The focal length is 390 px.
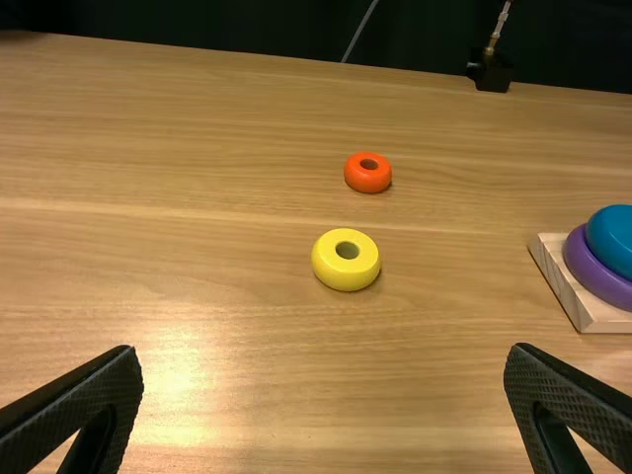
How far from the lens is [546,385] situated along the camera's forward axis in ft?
0.223

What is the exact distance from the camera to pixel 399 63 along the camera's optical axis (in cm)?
65.7

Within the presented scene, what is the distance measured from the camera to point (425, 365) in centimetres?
23.0

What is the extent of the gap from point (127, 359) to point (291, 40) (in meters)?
0.655

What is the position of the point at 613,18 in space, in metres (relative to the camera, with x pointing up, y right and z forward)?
(0.353, 0.479, 0.624)

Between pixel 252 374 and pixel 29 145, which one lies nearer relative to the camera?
pixel 252 374

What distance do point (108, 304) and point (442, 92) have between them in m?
0.483

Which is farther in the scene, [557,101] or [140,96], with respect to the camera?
[557,101]

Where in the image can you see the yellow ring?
(346, 277)

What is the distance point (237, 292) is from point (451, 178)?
0.242 m

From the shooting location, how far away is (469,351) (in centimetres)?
24.1

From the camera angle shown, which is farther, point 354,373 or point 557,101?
point 557,101

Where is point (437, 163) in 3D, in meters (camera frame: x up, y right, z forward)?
(0.074, 0.122, 0.396)

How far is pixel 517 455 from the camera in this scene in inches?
7.82

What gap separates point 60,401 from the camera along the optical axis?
0.064 meters

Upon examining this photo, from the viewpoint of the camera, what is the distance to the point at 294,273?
0.271m

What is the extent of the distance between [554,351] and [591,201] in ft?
0.673

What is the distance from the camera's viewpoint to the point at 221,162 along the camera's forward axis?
356mm
